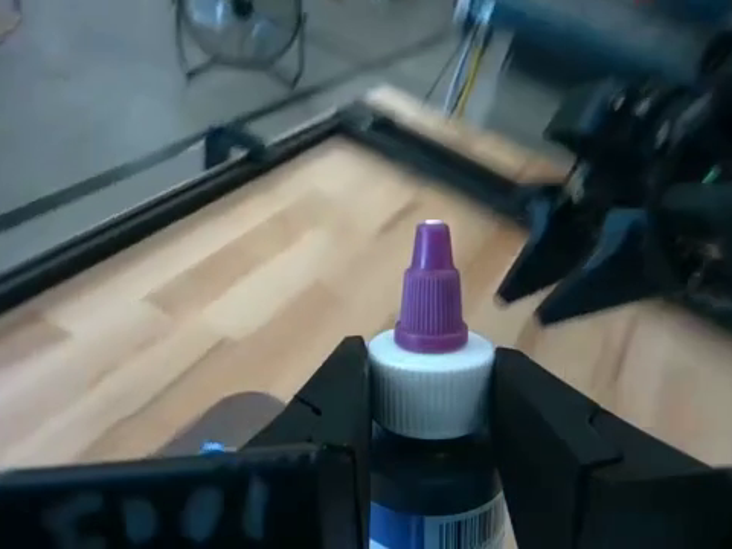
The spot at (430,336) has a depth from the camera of 9.1 cm.
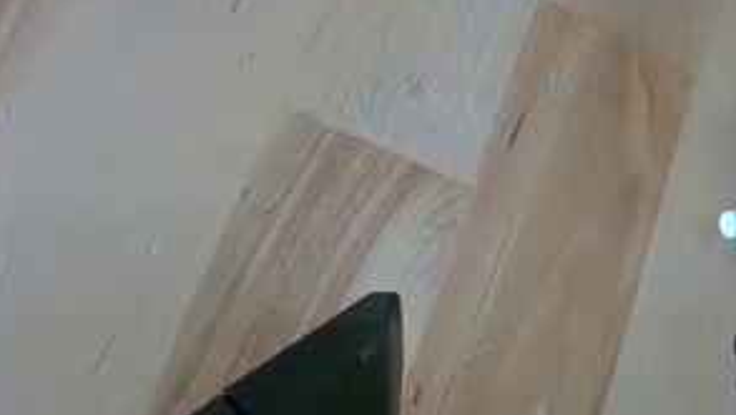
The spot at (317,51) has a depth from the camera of 17.3 cm.
